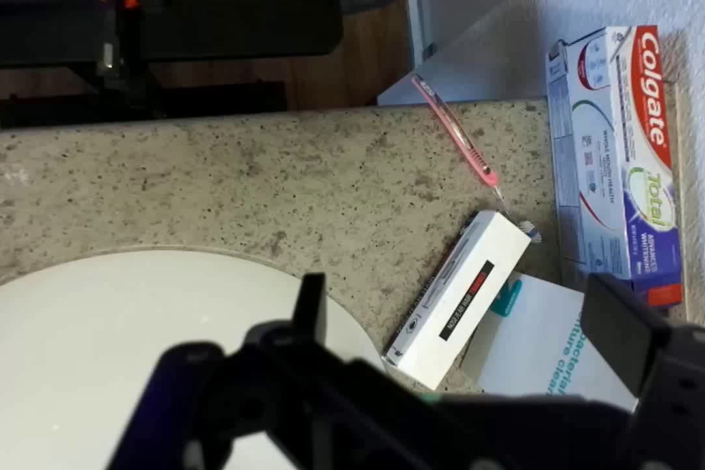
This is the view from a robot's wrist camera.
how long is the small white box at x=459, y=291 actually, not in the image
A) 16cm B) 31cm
A) 16cm
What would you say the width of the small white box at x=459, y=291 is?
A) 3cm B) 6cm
B) 6cm
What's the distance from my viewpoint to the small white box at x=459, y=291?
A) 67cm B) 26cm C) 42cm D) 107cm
C) 42cm
